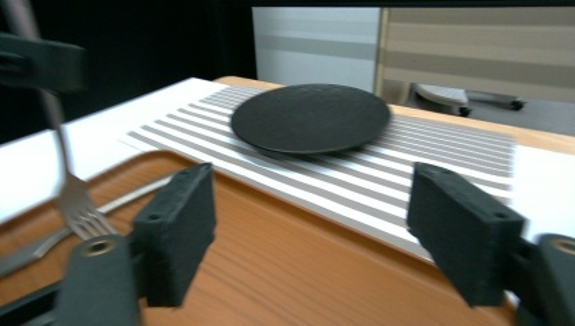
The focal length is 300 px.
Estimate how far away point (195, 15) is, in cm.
126.7
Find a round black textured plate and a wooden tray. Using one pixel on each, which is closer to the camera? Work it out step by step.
Round black textured plate: at (313, 118), depth ≈ 40.3 cm
Wooden tray: at (294, 272), depth ≈ 20.8 cm
Depths: 20.8 < 40.3
Closer to the camera: wooden tray
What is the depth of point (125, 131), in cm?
42.9
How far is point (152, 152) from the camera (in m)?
0.34
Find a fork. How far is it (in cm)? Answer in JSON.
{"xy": [87, 222], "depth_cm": 25.1}
